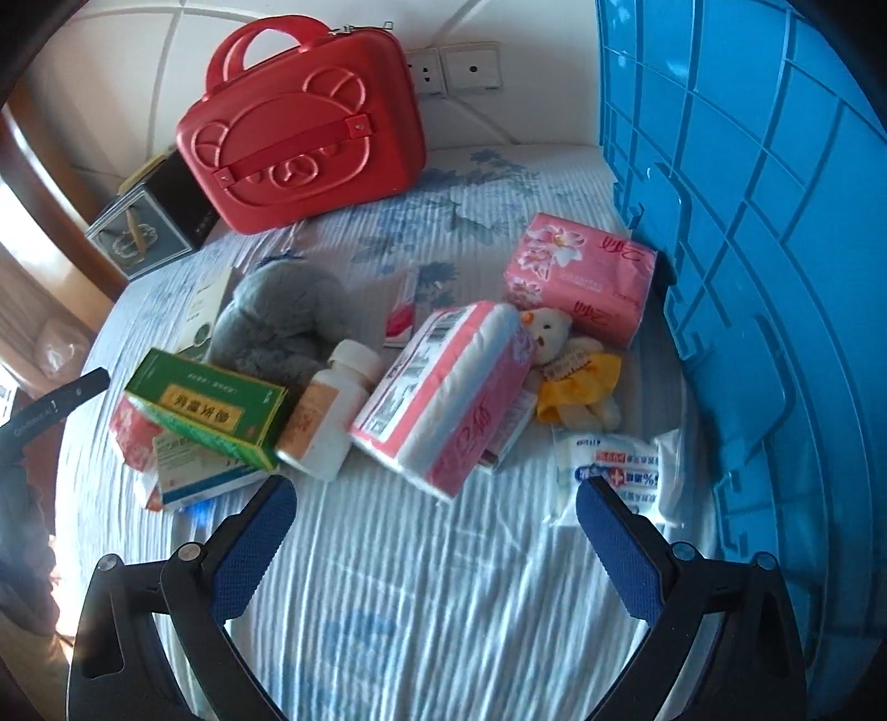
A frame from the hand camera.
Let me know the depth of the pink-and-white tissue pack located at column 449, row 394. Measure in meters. Maybe 0.184 meters.
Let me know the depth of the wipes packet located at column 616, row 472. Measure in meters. Maybe 0.197 meters.
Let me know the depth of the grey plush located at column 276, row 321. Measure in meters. Maybe 0.242 meters.
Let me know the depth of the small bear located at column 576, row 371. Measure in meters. Maybe 0.233 meters.
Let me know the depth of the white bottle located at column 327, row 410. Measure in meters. Maybe 0.225 meters.
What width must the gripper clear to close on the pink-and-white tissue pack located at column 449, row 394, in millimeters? Around 78 millimeters across.
